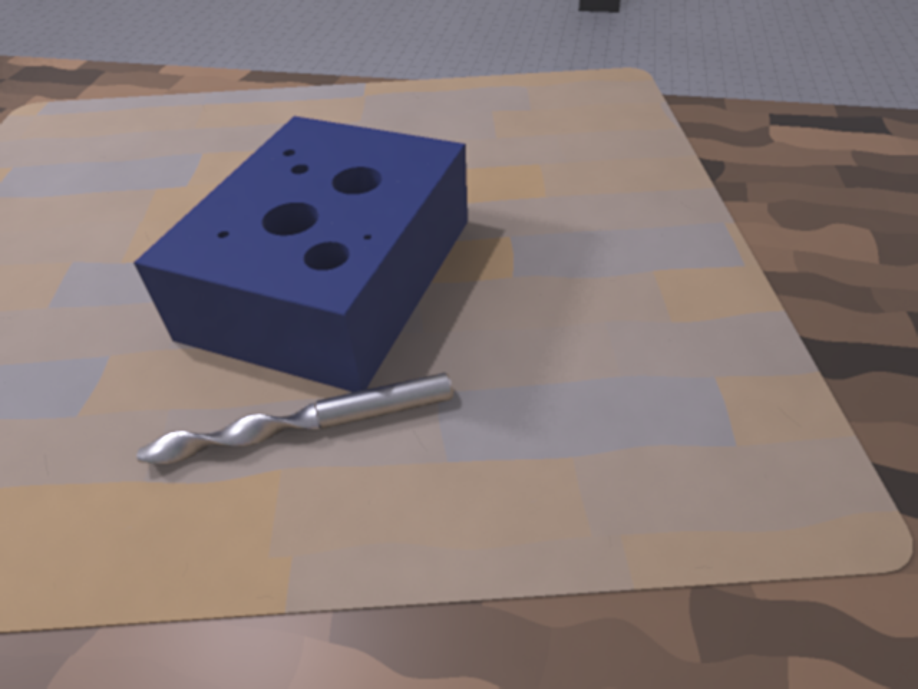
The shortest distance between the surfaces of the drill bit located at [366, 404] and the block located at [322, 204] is 0.4cm.
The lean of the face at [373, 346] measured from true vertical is 0 degrees.
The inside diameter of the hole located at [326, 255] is 2.0cm.
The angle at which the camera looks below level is 46 degrees.
